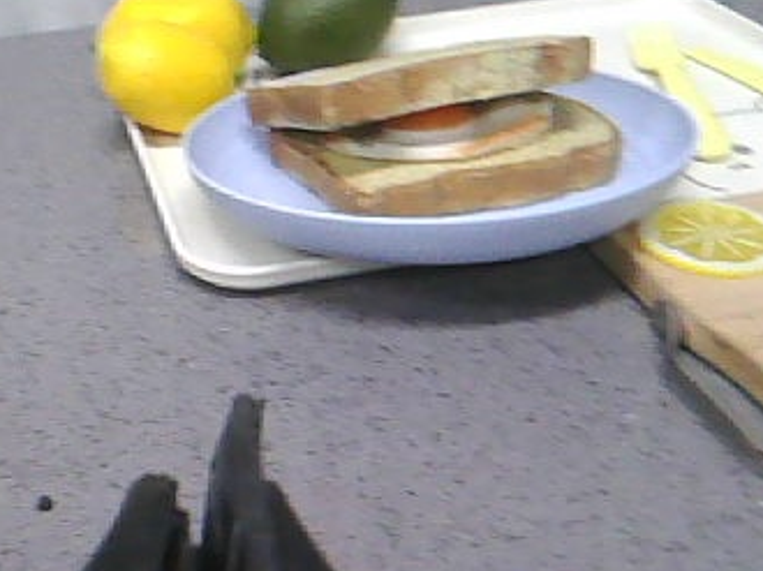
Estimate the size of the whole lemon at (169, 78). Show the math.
Actual size ~ 6.9 cm
Opposite edges: (97, 42), (215, 101)
Size in the image = sqrt((215 - 97)**2 + (101 - 42)**2) = 132 px
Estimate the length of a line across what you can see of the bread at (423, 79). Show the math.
Actual size ~ 15.4 cm
Opposite edges: (251, 113), (589, 48)
Size in the image = sqrt((589 - 251)**2 + (113 - 48)**2) = 344 px
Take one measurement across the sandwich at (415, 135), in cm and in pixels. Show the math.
Actual size ~ 15.2 cm
Opposite edges: (274, 158), (594, 108)
Size in the image = sqrt((594 - 274)**2 + (158 - 108)**2) = 324 px
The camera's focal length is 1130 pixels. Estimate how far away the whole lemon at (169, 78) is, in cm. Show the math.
Depth = focal length * actual size / size in the image = 1130 * 6.9 / 132 = 59.1 cm
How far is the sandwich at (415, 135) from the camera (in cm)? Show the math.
Depth = focal length * actual size / size in the image = 1130 * 15.2 / 324 = 53.0 cm
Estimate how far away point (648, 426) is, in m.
0.40
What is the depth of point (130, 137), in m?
0.61
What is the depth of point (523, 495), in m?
0.37
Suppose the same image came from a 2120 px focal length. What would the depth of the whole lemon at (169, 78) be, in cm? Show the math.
Depth = focal length * actual size / size in the image = 2120 * 6.9 / 132 = 110.8 cm
